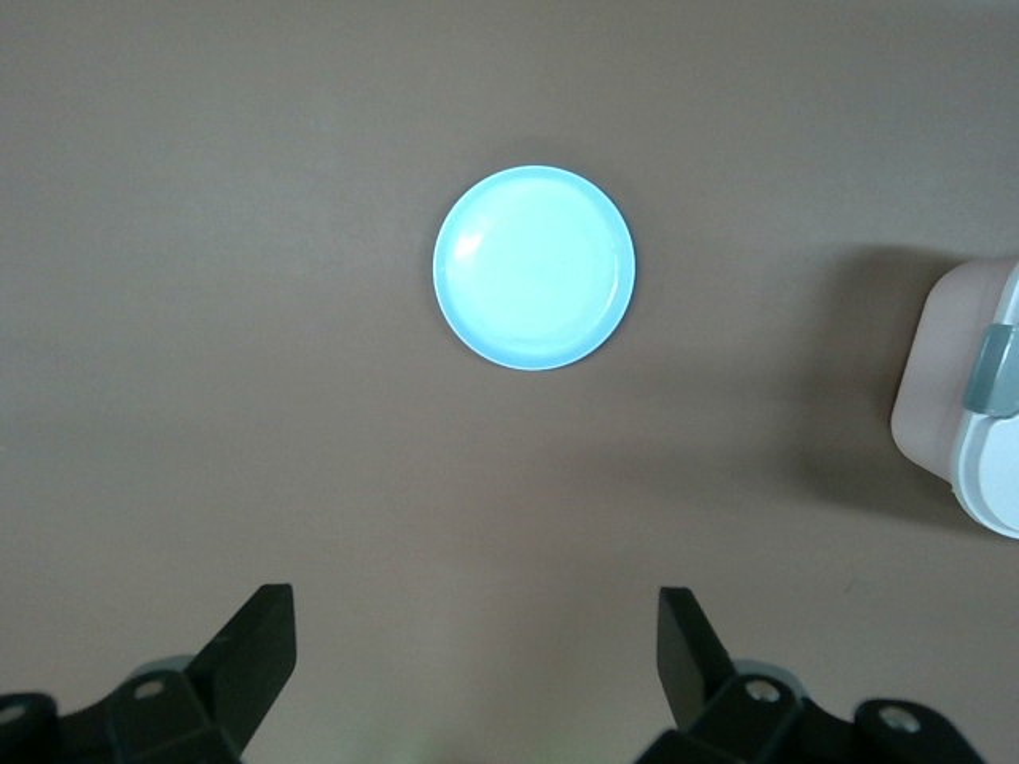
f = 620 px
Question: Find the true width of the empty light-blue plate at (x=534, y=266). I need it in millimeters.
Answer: Approximately 185 millimeters

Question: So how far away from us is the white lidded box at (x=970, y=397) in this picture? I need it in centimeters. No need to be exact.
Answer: Approximately 44 centimeters

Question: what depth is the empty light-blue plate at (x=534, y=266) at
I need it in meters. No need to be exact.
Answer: Approximately 0.58 meters

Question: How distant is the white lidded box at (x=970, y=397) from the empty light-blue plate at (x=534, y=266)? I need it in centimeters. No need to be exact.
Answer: Approximately 36 centimeters

